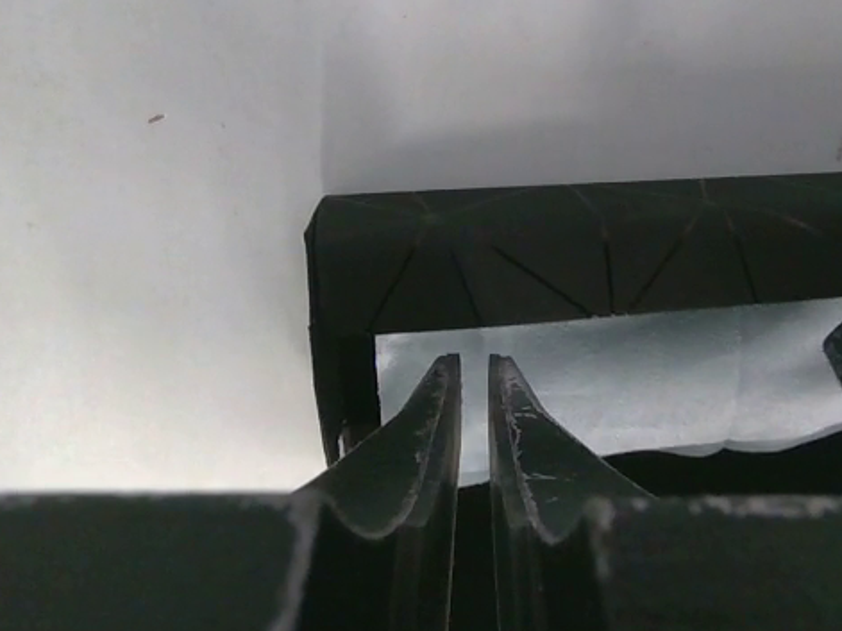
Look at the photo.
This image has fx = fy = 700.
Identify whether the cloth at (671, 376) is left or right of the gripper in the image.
right
